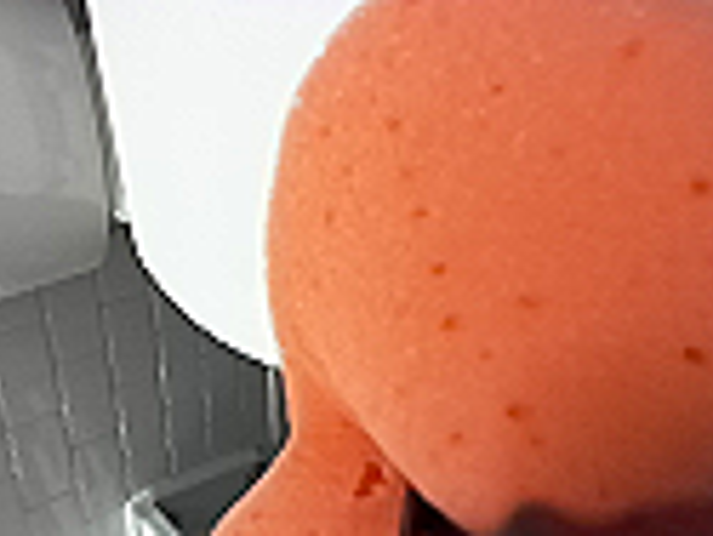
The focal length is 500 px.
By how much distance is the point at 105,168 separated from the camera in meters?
0.580

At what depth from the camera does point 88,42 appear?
0.545 meters

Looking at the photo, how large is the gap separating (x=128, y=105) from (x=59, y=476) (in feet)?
2.240

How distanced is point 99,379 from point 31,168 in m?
0.432

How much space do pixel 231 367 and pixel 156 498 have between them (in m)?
0.274

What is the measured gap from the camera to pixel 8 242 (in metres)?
0.535

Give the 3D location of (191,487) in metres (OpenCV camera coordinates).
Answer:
(-0.326, 0.434, 0.989)

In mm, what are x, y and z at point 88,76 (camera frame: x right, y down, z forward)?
(-287, -205, 544)

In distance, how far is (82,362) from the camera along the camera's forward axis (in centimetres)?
80.6

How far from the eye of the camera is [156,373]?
90.6 cm

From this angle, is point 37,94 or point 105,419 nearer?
point 37,94

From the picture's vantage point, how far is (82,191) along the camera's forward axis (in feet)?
1.848

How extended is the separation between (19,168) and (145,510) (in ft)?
2.238

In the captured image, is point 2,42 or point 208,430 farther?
point 208,430

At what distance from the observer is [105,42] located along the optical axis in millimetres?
437

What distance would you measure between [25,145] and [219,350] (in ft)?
1.841

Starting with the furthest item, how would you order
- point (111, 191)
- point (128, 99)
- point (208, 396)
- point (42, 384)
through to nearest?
point (208, 396), point (42, 384), point (111, 191), point (128, 99)

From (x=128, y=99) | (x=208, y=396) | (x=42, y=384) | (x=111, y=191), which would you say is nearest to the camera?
(x=128, y=99)

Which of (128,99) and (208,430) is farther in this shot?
(208,430)

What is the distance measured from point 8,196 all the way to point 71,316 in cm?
30.5

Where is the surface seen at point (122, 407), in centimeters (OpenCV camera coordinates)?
(-40.6, 24.3, 87.7)

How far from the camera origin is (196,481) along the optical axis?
1.002 meters

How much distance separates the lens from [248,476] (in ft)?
3.560
